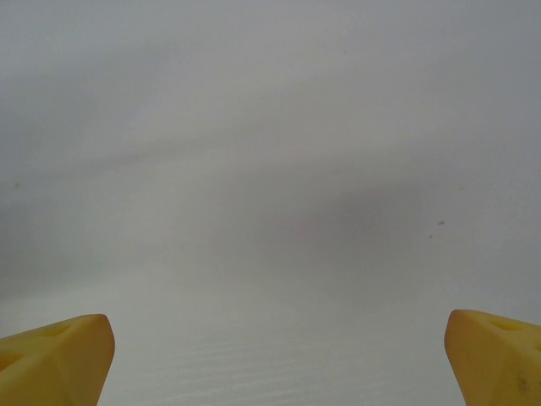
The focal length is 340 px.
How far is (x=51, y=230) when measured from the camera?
11.12 inches

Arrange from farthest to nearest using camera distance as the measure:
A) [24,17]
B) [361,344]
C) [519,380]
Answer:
1. [24,17]
2. [361,344]
3. [519,380]

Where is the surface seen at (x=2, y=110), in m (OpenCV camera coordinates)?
(-0.283, -0.098, 0.354)

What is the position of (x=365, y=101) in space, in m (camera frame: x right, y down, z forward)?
(0.082, -0.087, 0.287)

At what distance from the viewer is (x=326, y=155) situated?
271 millimetres

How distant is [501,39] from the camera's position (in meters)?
0.29

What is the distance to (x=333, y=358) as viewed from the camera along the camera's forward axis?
21.0 centimetres

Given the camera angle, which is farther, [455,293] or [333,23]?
[333,23]

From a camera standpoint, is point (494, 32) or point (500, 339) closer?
point (500, 339)

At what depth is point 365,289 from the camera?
0.735ft

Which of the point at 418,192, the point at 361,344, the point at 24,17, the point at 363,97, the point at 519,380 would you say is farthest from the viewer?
the point at 24,17

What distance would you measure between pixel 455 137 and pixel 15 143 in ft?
1.32

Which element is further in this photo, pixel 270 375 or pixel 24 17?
pixel 24 17

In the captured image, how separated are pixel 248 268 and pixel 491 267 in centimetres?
16.3

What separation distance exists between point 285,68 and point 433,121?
142 mm

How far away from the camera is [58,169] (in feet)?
1.01

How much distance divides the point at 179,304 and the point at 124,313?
4.2cm

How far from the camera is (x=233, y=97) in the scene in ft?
1.02

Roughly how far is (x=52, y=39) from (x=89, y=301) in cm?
32.2

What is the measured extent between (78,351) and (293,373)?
16.0 centimetres

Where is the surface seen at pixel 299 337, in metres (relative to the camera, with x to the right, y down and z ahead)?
(0.019, 0.088, 0.218)

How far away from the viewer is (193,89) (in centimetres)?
32.4

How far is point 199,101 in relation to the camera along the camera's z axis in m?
0.32
